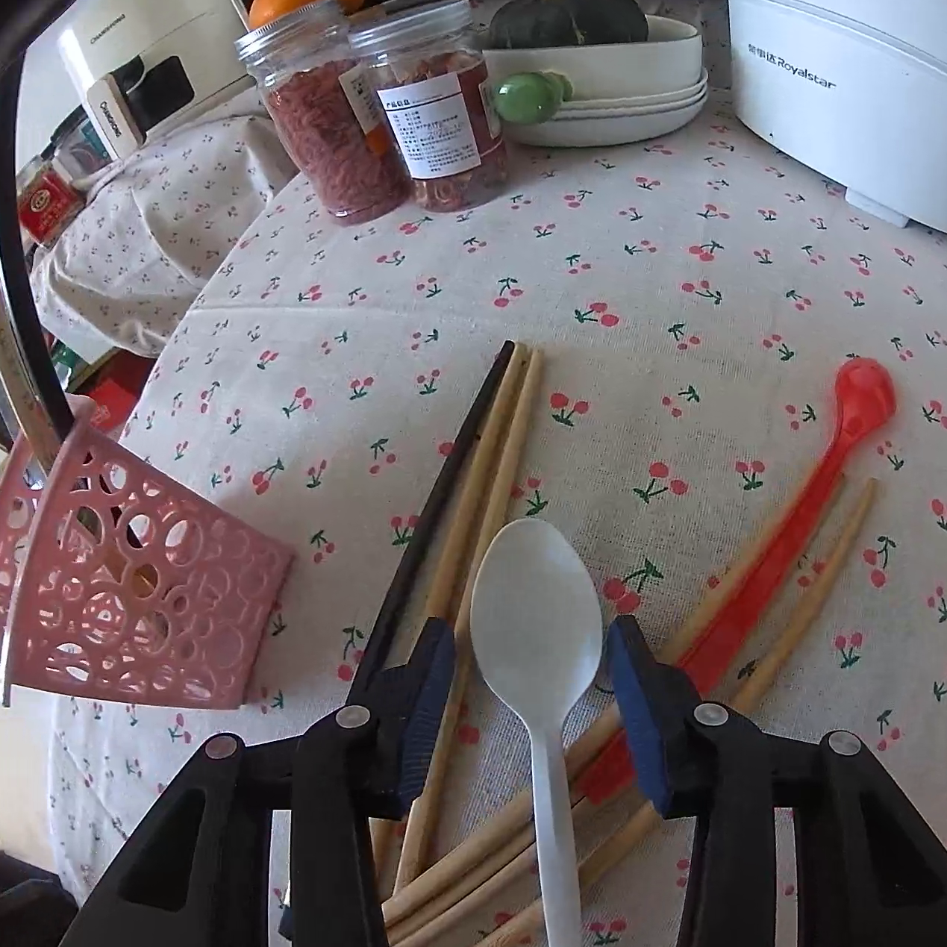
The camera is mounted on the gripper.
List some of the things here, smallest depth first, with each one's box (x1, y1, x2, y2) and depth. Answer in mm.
- wooden chopstick: [397, 478, 843, 941], 98 mm
- wooden chopstick: [383, 477, 843, 927], 104 mm
- wooden chopstick: [394, 349, 545, 893], 112 mm
- red plastic spoon: [575, 358, 896, 804], 134 mm
- wooden chopstick: [370, 343, 529, 872], 137 mm
- white plate: [503, 93, 707, 147], 189 mm

